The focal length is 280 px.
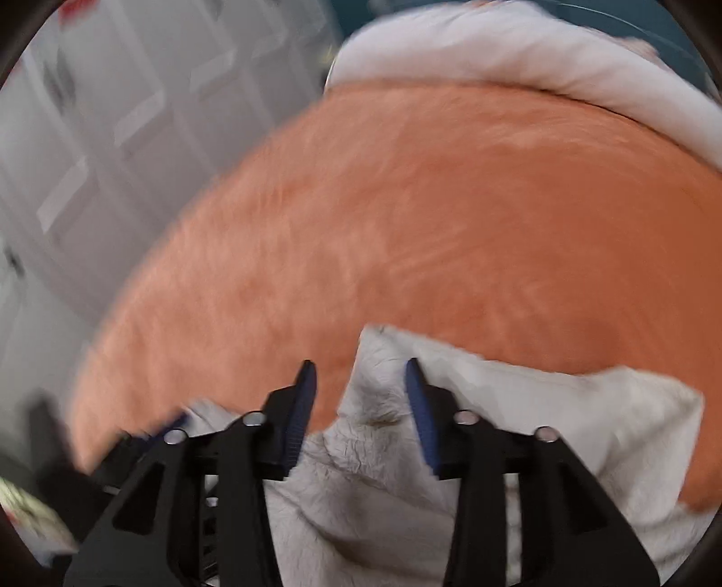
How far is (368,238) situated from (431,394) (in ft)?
0.63

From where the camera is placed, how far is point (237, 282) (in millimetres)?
281

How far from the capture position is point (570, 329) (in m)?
0.15

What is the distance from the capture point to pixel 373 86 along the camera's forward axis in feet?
2.06

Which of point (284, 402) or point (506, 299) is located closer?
point (284, 402)

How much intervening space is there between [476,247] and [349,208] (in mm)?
146

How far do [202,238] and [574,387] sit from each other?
0.46m

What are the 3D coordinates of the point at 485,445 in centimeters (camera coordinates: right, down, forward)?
(3.4, 4.1, 6.1)

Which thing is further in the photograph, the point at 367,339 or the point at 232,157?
the point at 232,157

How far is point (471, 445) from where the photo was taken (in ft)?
0.21

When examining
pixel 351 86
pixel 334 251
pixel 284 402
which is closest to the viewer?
pixel 284 402

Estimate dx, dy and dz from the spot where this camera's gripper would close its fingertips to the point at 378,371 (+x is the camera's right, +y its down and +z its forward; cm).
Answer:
(1.0, 0.5, 1.5)

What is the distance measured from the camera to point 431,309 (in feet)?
0.65

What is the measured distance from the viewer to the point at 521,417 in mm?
104

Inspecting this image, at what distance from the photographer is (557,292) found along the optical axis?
171 mm

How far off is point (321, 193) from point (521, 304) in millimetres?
267

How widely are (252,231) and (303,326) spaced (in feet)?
0.58

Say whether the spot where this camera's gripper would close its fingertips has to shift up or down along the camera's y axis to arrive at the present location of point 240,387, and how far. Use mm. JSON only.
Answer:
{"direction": "down", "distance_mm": 42}

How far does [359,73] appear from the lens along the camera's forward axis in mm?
608

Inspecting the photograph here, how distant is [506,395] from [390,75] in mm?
784

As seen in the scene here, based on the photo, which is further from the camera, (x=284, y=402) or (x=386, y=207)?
(x=386, y=207)

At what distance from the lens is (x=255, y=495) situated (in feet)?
0.15

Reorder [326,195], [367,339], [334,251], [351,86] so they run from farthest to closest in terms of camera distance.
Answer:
[351,86] > [326,195] > [334,251] > [367,339]

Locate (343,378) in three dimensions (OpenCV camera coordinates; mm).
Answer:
(-11, 60, 189)

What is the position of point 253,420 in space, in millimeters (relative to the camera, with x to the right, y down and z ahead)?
(-32, 39, 74)

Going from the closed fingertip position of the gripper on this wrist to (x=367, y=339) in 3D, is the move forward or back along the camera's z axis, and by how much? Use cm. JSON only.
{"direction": "forward", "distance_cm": 2.9}

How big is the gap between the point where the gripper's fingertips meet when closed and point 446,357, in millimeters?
45
